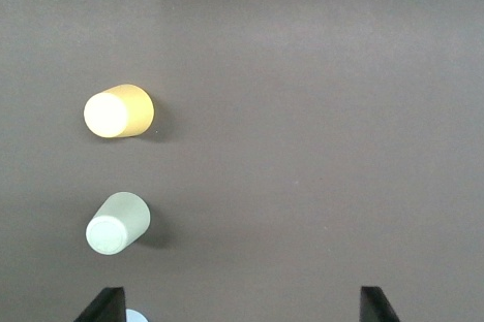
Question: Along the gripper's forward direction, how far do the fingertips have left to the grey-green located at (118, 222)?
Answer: 0.368 m

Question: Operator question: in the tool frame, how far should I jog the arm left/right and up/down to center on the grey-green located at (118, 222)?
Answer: 0.177 m to the left and 0.066 m down

